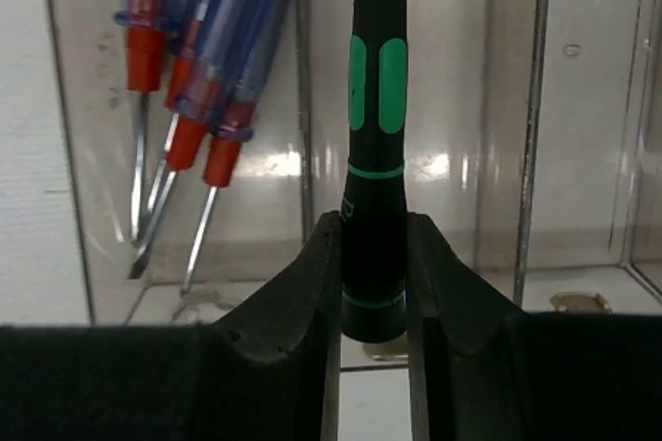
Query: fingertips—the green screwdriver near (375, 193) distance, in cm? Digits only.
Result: 2.0
